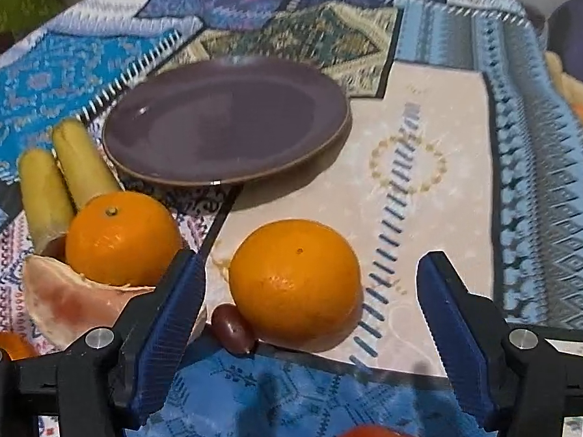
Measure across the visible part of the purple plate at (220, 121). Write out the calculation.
True span: about 19.2 cm
Edge pixels: (102, 142), (347, 101)
Apparent span = sqrt((347 - 102)^2 + (142 - 101)^2) = 248 px
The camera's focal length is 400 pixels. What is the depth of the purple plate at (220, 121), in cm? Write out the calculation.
Distance from the camera = focal length * true span / apparent span = 400 * 19.2 / 248 = 31.0 cm
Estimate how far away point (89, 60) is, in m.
0.43
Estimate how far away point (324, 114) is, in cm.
30.7
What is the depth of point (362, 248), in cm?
22.9
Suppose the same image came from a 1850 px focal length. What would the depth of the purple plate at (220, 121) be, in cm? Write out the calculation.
Distance from the camera = focal length * true span / apparent span = 1850 * 19.2 / 248 = 143.2 cm
